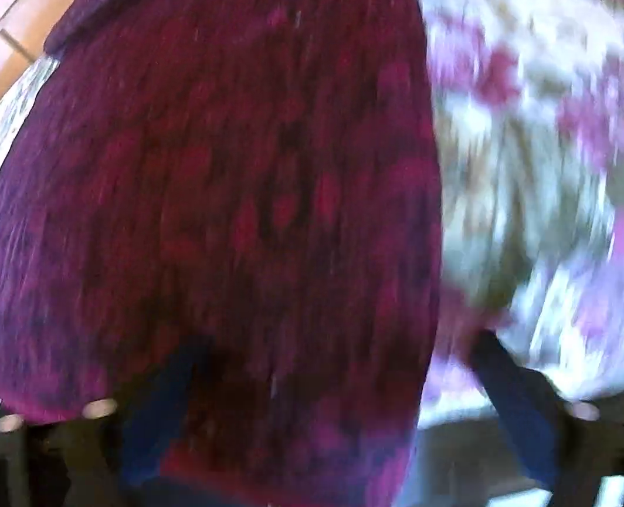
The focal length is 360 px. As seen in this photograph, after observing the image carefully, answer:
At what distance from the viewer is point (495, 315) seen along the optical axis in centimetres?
10.0

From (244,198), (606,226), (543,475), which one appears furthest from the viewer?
(244,198)

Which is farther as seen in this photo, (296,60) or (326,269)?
(296,60)

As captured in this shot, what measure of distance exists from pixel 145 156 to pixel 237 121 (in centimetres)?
5.0

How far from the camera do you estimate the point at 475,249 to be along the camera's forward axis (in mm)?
103

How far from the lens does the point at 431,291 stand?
0.10 m

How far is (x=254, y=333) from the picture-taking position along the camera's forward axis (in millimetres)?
111

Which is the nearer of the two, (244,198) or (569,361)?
(569,361)

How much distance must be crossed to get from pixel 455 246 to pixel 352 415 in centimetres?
5.8

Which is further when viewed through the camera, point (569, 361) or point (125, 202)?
point (125, 202)

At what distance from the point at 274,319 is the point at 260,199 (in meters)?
0.04

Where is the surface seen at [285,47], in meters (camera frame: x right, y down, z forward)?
(-0.014, -0.094, 0.151)

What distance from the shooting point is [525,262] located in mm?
98

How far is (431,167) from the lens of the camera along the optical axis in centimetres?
11.1

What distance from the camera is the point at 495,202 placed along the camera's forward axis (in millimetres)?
103

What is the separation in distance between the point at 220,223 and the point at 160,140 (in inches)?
2.51

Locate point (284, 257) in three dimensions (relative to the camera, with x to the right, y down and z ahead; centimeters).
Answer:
(-0.9, 0.1, 11.5)

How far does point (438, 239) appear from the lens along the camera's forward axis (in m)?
0.10

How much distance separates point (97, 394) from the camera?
0.12 m

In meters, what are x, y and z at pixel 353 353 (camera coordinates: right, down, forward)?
(0.011, 0.028, 0.100)

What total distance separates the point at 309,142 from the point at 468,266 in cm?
6.9

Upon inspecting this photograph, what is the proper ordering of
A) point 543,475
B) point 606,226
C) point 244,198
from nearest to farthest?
point 543,475 → point 606,226 → point 244,198

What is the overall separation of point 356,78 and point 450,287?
0.09 meters
